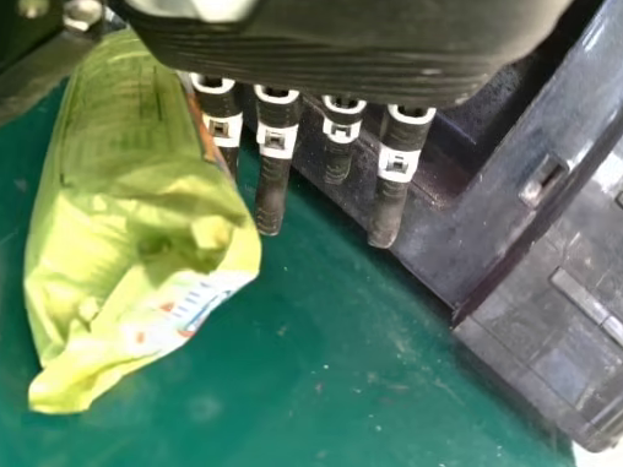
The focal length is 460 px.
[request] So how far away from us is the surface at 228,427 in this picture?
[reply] Estimated at 10.8 cm.
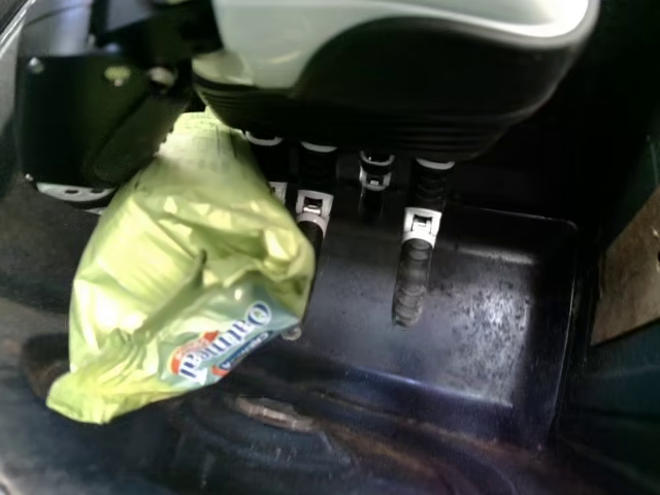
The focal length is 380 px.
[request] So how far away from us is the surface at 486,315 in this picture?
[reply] Estimated at 29.6 cm.
